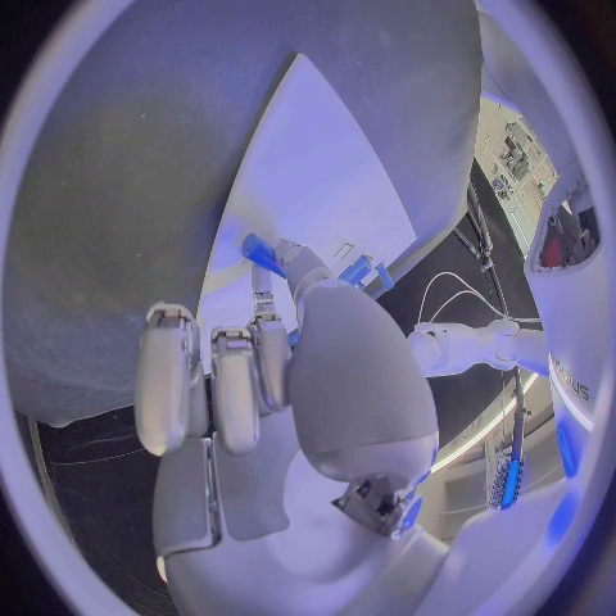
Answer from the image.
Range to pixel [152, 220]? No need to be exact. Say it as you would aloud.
sixty-seven millimetres
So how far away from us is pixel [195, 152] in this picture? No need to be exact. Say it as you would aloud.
fifty-seven millimetres
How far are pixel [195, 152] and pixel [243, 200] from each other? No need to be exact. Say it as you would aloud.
thirty-five millimetres
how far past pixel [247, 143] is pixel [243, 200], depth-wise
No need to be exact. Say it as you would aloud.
twenty-one millimetres
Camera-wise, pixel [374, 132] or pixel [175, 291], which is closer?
pixel [374, 132]
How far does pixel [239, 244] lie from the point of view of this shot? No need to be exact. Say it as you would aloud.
one hundred fourteen millimetres
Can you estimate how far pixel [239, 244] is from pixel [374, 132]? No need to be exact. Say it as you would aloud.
one hundred twelve millimetres
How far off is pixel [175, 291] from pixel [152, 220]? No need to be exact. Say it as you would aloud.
fifty-nine millimetres
